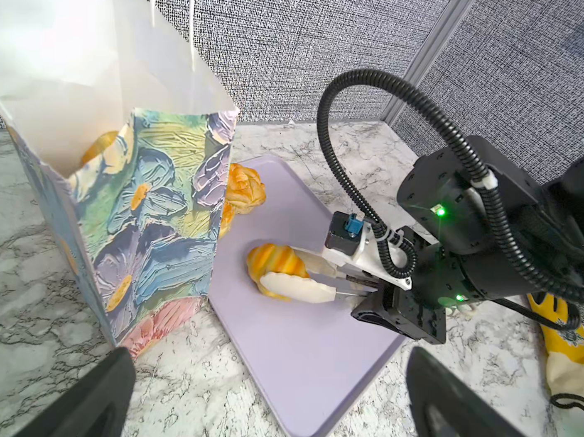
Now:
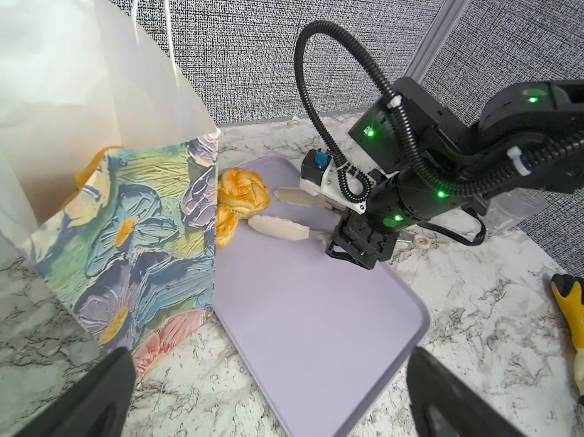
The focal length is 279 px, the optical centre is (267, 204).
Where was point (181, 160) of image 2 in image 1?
[200, 132]
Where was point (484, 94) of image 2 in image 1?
[469, 112]
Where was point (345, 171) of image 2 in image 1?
moved
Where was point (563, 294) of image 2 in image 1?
[537, 301]
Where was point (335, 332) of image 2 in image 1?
[325, 326]
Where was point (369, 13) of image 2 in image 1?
[366, 28]
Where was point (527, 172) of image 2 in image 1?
moved
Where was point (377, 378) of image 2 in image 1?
[365, 372]
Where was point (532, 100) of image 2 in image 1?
moved
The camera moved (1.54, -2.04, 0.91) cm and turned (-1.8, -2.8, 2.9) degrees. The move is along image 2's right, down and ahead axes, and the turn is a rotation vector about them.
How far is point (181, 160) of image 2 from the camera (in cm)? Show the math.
Match in image 1: (200, 132)
Lens distortion: small
With the camera's turn undone = (200, 132) rotated by (1.8, 2.8, -2.9) degrees = (210, 127)
Shift in y = 127 − 160 = -33 px
Pixels from centre = 127 − 204 = -77 px
Depth = (focal length × move down − pixels from centre × move ahead) ÷ shift = (279 × (-2.04) − (-77) × 0.91) ÷ (-33) = (-569.16 − (-70.07)) ÷ (-33) = -499.09 ÷ (-33) = 15.1 cm
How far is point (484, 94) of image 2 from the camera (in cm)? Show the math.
Match in image 1: (469, 112)
Lens distortion: small, but non-square pixels can throw off triangulation
Depth by eye ≈ 67.4 cm
